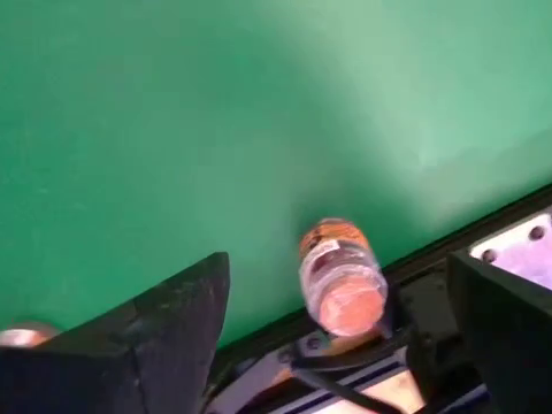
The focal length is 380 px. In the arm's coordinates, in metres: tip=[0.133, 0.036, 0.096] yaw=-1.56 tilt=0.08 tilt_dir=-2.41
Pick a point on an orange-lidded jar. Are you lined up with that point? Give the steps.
Orange-lidded jar: pixel (342, 276)
Spot straight below the gripper: (316, 163)
Offset right in the image ~ 0.010 m
Offset up in the image ~ -0.040 m
Image right, in the arm's axes = (cos(yaw), sin(yaw)) = (cos(-1.56), sin(-1.56)) = (0.011, -1.000)
Image up, in the arm's axes = (-sin(yaw), cos(yaw)) = (1.000, 0.011)
Move = offset right * image right + offset up * image up = 0.010 * (0.011, -1.000) + (-0.040) * (1.000, 0.011) = (-0.040, -0.010) m
Target = tip + move = (0.133, 0.036) + (-0.040, -0.010) = (0.093, 0.026) m
Distance to move = sqrt((-0.040)**2 + (-0.010)**2) = 0.041 m
Lined up (within 0.02 m)? 0.041 >= 0.02, so no
